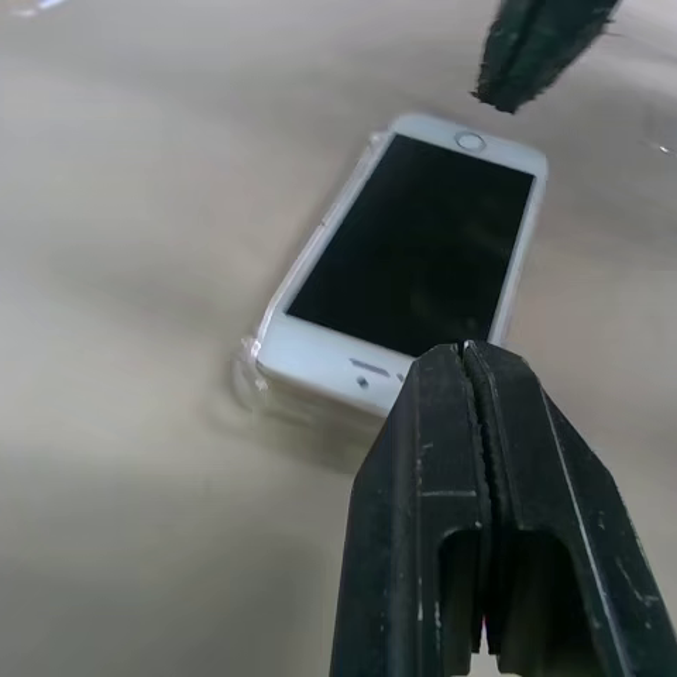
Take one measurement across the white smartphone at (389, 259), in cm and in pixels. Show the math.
Physical size: about 5.6 cm
Opposite edges: (315, 235), (510, 300)
Size in pixels = sqrt((510 - 315)^2 + (300 - 235)^2) = 206 px
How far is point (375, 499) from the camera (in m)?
0.062
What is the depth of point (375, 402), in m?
0.120
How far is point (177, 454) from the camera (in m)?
0.112
